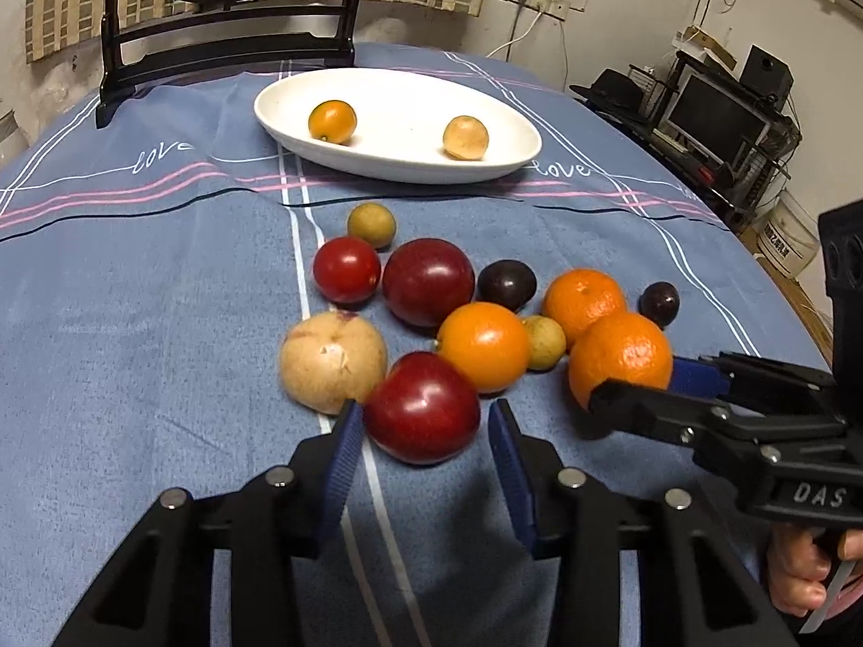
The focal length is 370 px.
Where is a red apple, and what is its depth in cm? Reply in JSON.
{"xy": [421, 410], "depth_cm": 11.2}
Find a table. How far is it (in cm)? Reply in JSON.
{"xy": [124, 354], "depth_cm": 12.6}
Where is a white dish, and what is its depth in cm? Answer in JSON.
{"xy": [398, 167], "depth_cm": 21.4}
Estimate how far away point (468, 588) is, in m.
0.100
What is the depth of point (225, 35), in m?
0.740
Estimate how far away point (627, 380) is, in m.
0.123
